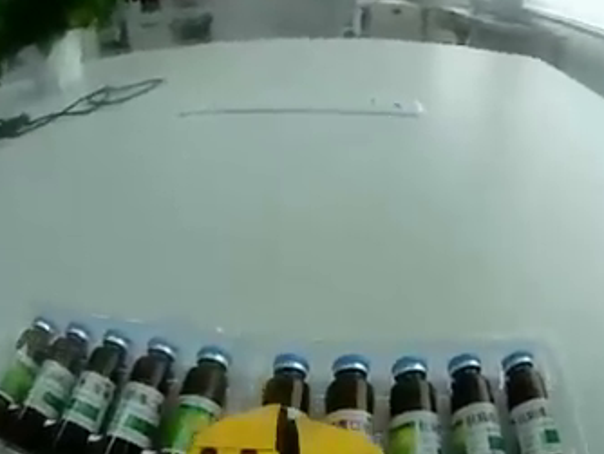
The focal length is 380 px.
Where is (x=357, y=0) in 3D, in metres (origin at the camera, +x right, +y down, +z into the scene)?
(0.428, -1.752, 2.579)

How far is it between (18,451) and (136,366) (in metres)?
0.07

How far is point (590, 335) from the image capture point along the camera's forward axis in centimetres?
16.0

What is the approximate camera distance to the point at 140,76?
681 mm

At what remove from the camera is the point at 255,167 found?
322 millimetres

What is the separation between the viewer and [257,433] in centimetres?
8.6

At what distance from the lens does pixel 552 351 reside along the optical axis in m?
0.16

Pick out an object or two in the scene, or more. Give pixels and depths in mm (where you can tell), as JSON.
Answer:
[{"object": "thin strip", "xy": [299, 109], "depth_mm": 439}, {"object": "plant", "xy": [37, 13], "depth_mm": 561}, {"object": "cable", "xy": [46, 116]}, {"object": "clear plastic box", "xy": [243, 348]}]

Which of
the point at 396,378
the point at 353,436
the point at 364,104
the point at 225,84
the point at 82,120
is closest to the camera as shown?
the point at 353,436

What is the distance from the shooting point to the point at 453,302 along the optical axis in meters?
0.19

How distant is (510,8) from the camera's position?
1.63 meters

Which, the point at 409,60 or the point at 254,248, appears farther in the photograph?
the point at 409,60

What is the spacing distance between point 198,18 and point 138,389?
14.452 ft

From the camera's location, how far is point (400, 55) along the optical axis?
0.71 m

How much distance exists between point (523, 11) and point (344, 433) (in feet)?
6.80

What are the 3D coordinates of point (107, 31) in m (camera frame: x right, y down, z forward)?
(-2.537, -2.562, 4.073)

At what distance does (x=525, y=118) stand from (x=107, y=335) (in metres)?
0.50

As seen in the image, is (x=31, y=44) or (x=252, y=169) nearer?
(x=252, y=169)
